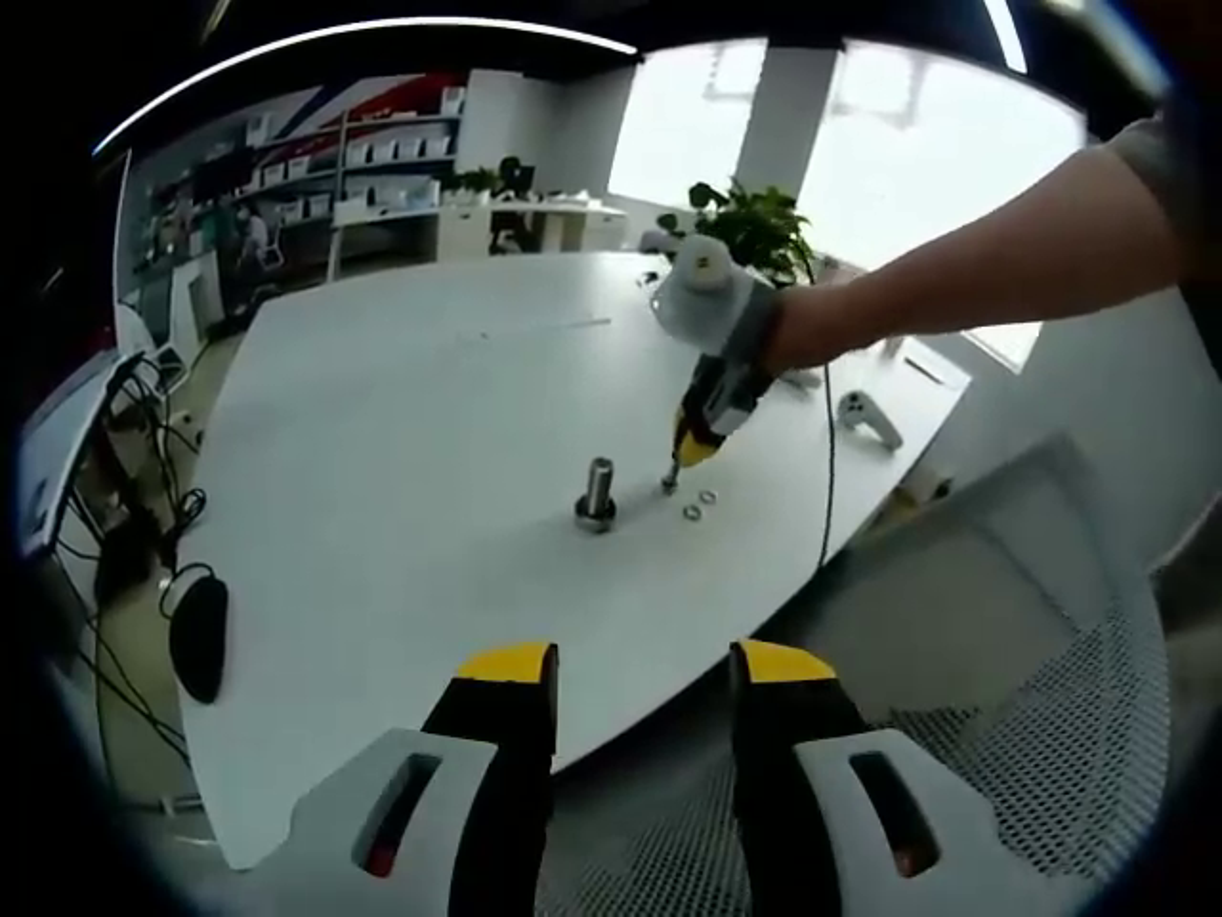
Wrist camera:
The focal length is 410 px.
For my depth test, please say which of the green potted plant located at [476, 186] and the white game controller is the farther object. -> Comparing how far the green potted plant located at [476, 186] and the white game controller are from the camera, the farther is the green potted plant.
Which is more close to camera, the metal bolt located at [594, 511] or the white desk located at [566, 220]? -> Of the metal bolt located at [594, 511] and the white desk located at [566, 220], the one in front from the camera's view is the metal bolt.
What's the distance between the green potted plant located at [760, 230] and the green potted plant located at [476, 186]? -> The estimated distance from the green potted plant located at [476, 186] to the green potted plant located at [760, 230] is 305.1 cm.
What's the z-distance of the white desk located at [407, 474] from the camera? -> In this image, the depth of the white desk located at [407, 474] is roughly 35.9 cm.
